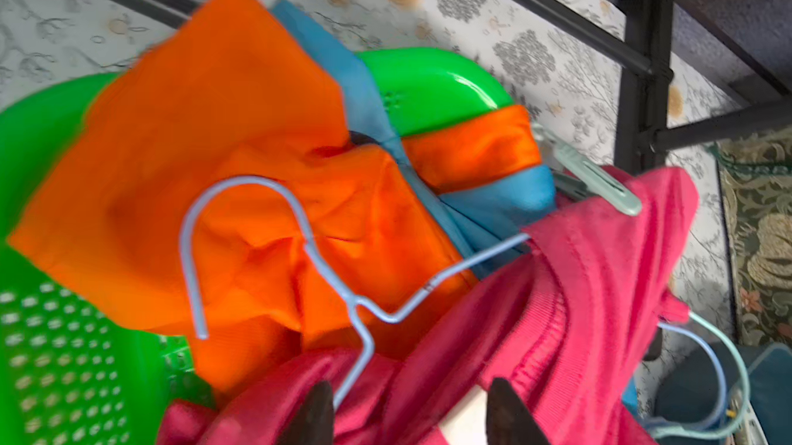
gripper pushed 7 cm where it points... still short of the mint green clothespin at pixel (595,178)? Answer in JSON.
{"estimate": true}
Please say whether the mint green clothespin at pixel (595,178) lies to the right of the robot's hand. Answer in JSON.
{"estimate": true}
